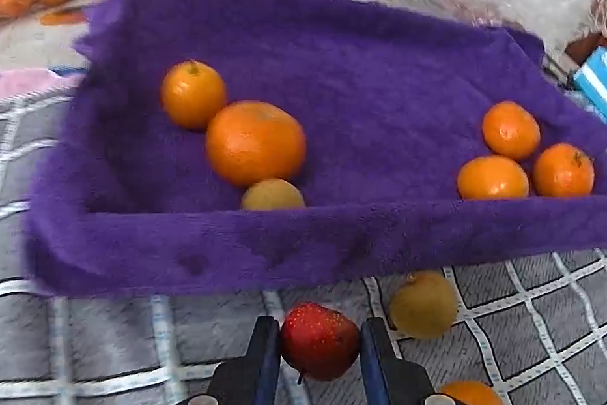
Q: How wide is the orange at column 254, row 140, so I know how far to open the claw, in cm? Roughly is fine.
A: Roughly 4 centimeters
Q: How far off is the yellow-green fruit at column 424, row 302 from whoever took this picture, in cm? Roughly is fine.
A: Roughly 14 centimeters
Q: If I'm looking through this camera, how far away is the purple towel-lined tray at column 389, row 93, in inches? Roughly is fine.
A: Roughly 10 inches
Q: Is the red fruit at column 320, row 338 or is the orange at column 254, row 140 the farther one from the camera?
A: The orange
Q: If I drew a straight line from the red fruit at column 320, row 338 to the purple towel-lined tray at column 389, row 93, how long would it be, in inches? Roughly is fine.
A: Roughly 8 inches
